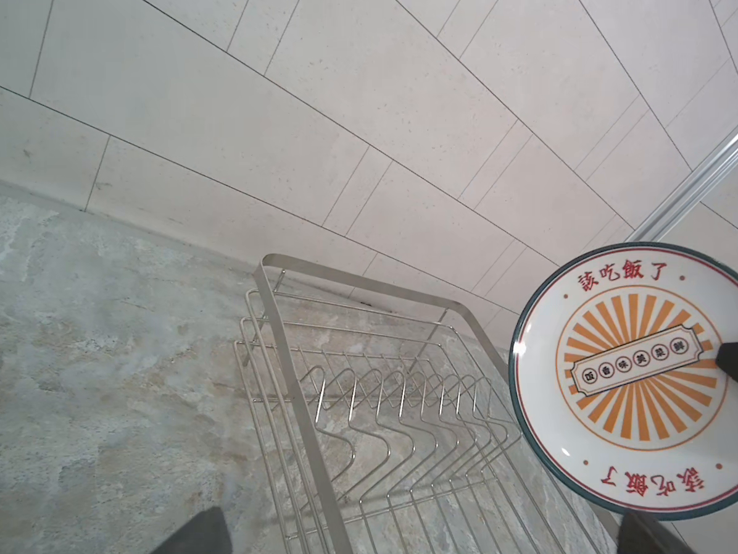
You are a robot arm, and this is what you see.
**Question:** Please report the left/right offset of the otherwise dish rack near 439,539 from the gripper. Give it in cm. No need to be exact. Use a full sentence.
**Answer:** Compared with the fingertips, the otherwise dish rack near 439,539 sits off to the side by 2 cm right.

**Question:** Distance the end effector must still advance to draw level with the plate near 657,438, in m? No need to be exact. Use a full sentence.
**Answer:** Moving straight along its axis, the tool tip reaches the level of the plate near 657,438 after 0.15 m.

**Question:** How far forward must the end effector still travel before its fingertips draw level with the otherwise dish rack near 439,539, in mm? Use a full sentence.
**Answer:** Only counting the approach direction, the otherwise dish rack near 439,539 is forward of the fingertip plane by 202 mm.

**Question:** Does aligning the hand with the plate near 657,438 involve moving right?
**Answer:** Yes.

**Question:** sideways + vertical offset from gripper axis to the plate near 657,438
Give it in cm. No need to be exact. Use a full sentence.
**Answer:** Aligning the claw with the plate near 657,438 in the gripper's own frame takes 17 cm right and 13 cm down.

